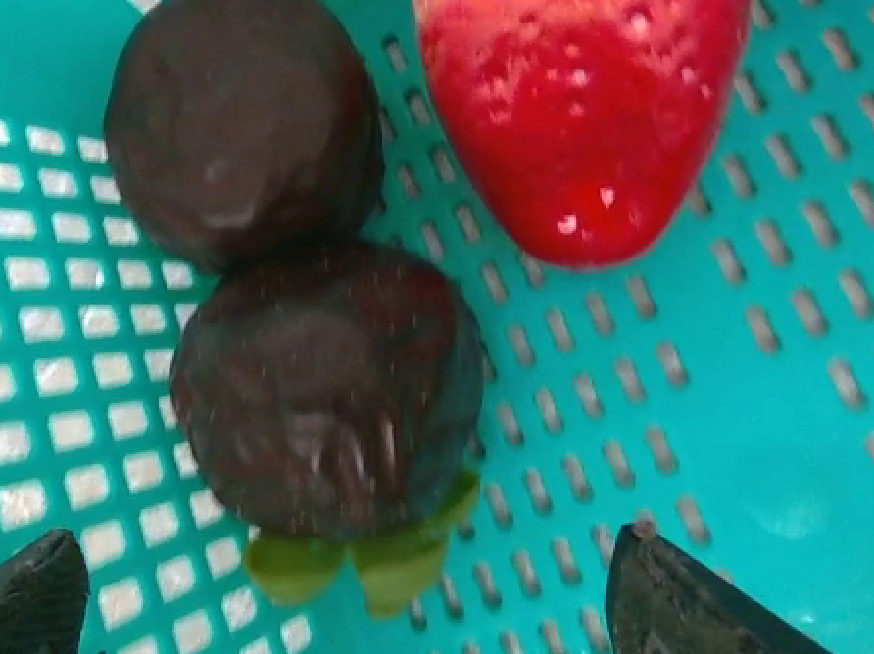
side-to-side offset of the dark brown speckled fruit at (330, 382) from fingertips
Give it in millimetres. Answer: Left 3 mm.
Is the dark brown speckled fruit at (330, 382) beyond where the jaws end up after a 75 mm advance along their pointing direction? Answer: No.
